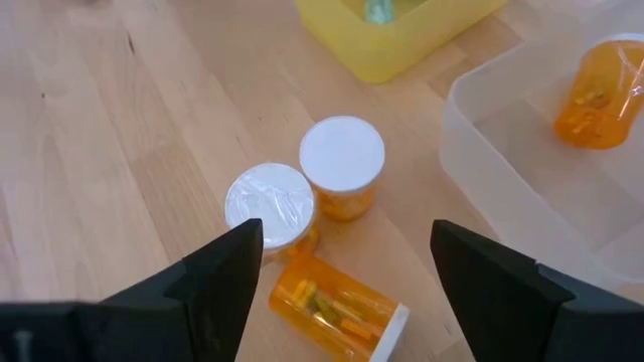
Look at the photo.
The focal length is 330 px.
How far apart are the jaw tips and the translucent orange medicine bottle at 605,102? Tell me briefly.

21.1cm away.

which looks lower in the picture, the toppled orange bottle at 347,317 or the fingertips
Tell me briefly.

In the picture, the toppled orange bottle at 347,317 appears lower than the fingertips.

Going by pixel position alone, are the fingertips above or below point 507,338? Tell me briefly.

In the image, the fingertips are above point 507,338.

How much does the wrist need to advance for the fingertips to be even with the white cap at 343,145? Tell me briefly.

7.0cm more.

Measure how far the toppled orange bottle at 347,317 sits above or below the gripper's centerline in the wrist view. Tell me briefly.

About 7.1cm down.

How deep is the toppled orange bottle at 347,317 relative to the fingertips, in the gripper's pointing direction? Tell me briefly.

About 3.9cm, forward only.

